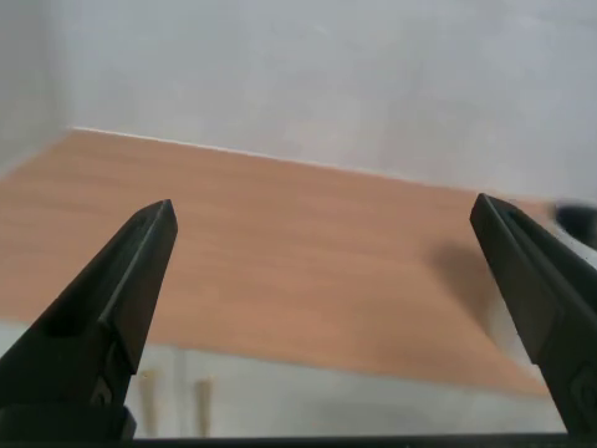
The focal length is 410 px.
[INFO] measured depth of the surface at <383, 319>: 55.3 cm.
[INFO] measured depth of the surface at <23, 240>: 57.6 cm.
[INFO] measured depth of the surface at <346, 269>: 63.4 cm.
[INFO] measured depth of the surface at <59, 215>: 63.6 cm.
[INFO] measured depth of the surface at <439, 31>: 80.8 cm.
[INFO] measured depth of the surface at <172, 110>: 91.7 cm.
